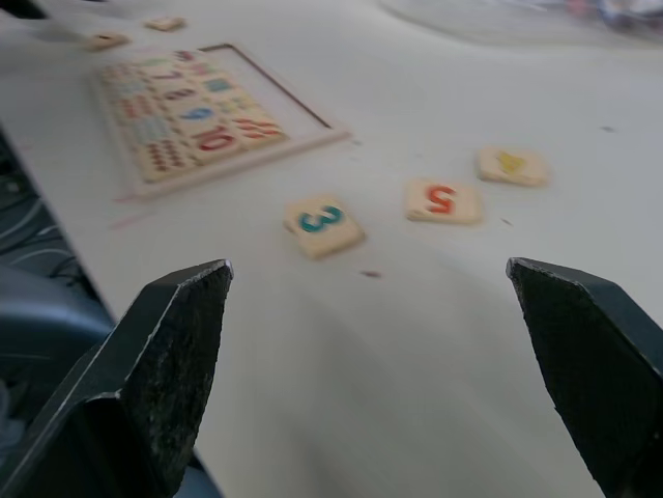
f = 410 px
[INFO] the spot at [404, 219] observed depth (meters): 0.198
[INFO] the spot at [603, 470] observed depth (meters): 0.067
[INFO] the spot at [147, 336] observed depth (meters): 0.063
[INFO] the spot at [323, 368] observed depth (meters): 0.142
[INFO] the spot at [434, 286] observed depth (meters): 0.168
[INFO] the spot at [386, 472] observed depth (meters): 0.118
